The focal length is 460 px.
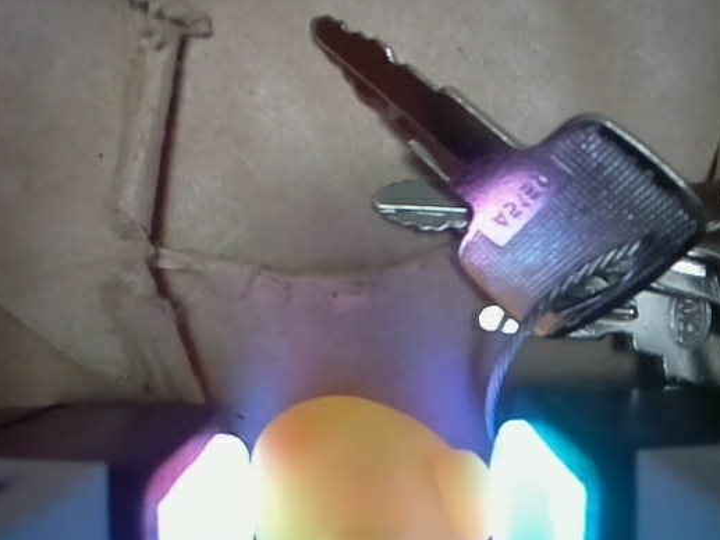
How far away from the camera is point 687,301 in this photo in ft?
0.205

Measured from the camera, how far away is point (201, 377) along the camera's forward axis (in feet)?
0.209

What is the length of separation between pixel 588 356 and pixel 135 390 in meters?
0.064

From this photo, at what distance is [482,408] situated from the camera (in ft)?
0.213

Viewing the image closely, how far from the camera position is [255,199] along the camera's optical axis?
0.200ft

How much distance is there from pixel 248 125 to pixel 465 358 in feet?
0.141

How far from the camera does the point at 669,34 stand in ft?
0.192

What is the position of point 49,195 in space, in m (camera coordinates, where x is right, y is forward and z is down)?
(-0.042, 0.060, -0.010)

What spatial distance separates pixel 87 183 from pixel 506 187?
0.055 meters

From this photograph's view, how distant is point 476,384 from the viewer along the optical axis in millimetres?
64

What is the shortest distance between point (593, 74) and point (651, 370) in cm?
4.2

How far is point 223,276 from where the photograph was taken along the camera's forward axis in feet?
0.202

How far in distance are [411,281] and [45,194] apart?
5.1cm

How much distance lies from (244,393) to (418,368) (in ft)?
0.081

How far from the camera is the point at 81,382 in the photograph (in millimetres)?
63

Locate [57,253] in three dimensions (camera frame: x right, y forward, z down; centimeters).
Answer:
(-4.2, 6.1, -0.2)

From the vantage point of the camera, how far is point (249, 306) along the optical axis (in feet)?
0.205

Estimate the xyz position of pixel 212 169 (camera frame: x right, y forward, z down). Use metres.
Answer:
(-0.020, 0.060, -0.013)
